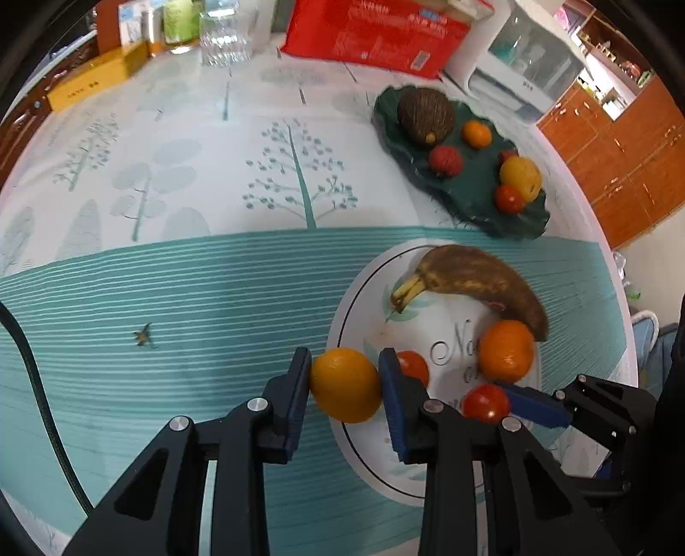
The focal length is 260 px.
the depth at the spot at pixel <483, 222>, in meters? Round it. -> 0.21 meters
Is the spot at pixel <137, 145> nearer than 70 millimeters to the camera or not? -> no
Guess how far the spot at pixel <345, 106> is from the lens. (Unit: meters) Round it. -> 0.24 meters
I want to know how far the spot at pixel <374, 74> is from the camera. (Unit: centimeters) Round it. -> 30 centimeters
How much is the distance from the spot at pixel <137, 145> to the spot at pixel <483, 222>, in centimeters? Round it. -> 33 centimeters
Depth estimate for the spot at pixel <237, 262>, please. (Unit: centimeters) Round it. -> 15 centimeters
